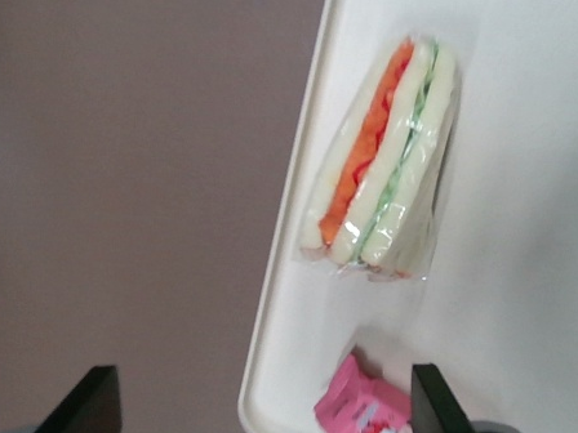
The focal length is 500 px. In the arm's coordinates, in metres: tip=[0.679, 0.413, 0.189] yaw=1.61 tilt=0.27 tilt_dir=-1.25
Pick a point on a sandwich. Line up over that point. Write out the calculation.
Sandwich: at (385, 166)
Spot straight below the gripper: (339, 258)
Error right in the image ≈ 0.022 m
Error up in the image ≈ 0.047 m
Image right, in the arm's axes = (cos(yaw), sin(yaw)) = (cos(1.61), sin(1.61)) = (-0.039, 0.999)
Image up, in the arm's axes = (-sin(yaw), cos(yaw)) = (-0.999, -0.039)
Move = error right × image right + error up × image up = 0.022 × (-0.039, 0.999) + 0.047 × (-0.999, -0.039) = (-0.048, 0.020) m
Target = tip + move = (0.679, 0.413) + (-0.048, 0.020) = (0.631, 0.433) m
Length of the move = √((-0.048)² + 0.020²) = 0.052 m
Lined up already (within 0.02 m)? 0.052 ≥ 0.02, so no
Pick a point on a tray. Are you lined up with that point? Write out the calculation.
Tray: at (554, 83)
Spot straight below the gripper: (339, 258)
Error right in the image ≈ 0.112 m
Error up in the image ≈ 0.089 m
Image right, in the arm's axes = (cos(yaw), sin(yaw)) = (cos(1.61), sin(1.61)) = (-0.039, 0.999)
Image up, in the arm's axes = (-sin(yaw), cos(yaw)) = (-0.999, -0.039)
Move = error right × image right + error up × image up = 0.112 × (-0.039, 0.999) + 0.089 × (-0.999, -0.039) = (-0.093, 0.108) m
Target = tip + move = (0.679, 0.413) + (-0.093, 0.108) = (0.586, 0.521) m
Length of the move = √((-0.093)² + 0.108²) = 0.143 m
Lined up (within 0.02 m)? 0.143 ≥ 0.02, so no
